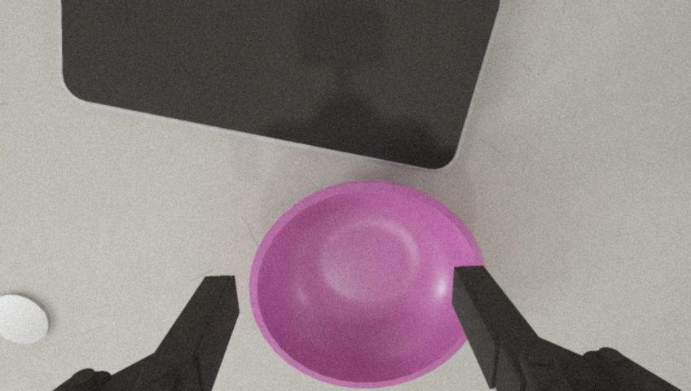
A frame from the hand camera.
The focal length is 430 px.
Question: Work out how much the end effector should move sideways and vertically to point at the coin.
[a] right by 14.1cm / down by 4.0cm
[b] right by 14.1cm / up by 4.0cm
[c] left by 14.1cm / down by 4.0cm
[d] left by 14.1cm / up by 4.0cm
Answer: c

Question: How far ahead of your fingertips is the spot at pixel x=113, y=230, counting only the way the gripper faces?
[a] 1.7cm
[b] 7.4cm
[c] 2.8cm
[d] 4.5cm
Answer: d

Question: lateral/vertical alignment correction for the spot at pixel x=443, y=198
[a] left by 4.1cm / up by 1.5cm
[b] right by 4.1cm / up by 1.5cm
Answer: b

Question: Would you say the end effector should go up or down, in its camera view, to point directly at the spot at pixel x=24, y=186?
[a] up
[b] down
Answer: a

